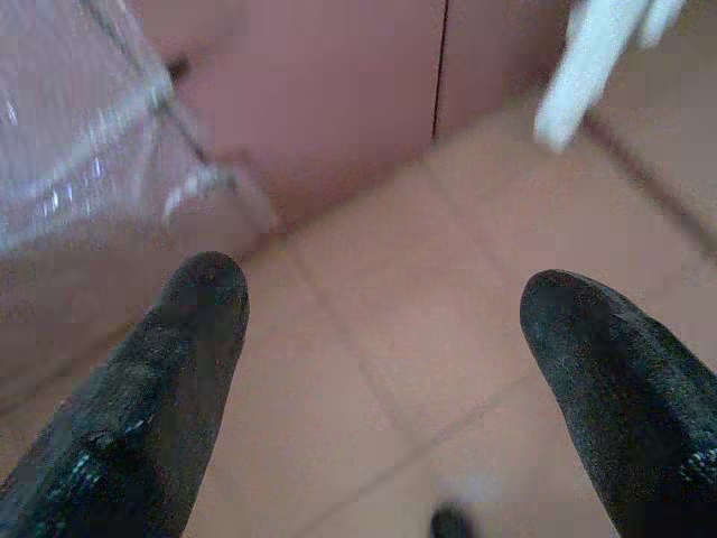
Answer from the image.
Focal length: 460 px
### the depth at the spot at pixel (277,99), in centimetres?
It's about 50.4cm away.

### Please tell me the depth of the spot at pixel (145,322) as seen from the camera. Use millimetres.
Somewhere near 72mm.

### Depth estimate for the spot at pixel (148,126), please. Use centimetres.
The camera is 41.1cm from the spot at pixel (148,126).

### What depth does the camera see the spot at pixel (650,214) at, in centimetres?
81.1cm from the camera.

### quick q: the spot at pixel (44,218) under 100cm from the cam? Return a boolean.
true

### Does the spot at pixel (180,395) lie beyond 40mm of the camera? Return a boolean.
true

